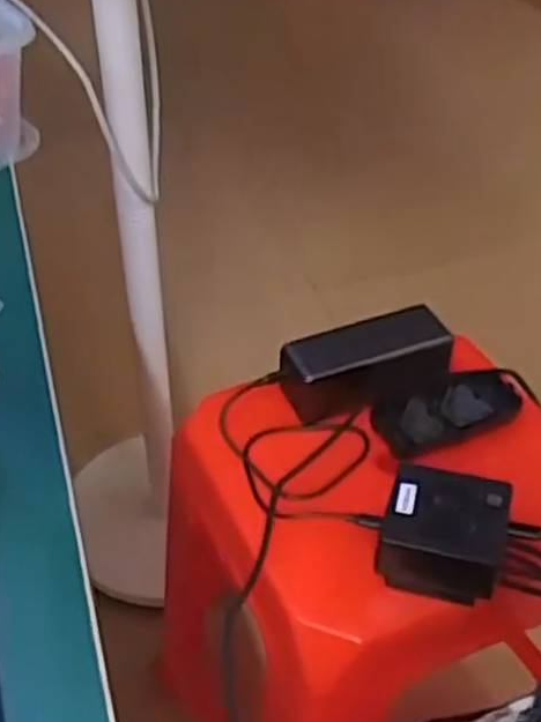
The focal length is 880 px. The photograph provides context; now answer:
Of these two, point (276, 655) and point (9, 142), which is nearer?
point (9, 142)

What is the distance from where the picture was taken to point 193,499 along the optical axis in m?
0.716

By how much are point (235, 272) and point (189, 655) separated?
1.037 m

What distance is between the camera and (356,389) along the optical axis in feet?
2.361

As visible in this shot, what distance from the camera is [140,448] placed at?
4.111 ft

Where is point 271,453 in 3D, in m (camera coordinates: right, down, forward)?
(0.000, 0.076, 0.723)

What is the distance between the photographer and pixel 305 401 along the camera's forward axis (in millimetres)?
717

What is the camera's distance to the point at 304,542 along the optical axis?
611mm

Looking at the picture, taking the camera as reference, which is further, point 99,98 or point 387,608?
point 99,98

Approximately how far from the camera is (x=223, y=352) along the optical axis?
1949 mm

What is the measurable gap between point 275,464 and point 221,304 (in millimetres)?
1205

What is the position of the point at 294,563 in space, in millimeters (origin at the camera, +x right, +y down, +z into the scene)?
(16, 140, 607)

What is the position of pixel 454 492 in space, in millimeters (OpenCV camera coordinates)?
(123, 90, 607)

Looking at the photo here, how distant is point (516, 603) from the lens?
0.606 m

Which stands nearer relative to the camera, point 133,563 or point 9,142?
point 9,142

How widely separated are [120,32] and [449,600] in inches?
20.83

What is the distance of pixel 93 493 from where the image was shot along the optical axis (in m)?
1.190

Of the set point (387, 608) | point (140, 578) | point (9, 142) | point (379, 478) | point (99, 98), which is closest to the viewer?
point (9, 142)

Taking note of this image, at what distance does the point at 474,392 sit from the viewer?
72.0 centimetres

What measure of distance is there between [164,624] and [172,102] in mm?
1140

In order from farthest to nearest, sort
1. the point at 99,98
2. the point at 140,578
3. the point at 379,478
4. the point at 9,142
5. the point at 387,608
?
the point at 140,578
the point at 99,98
the point at 379,478
the point at 387,608
the point at 9,142

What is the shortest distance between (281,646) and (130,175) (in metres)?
0.452

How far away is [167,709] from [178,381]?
98.2 centimetres
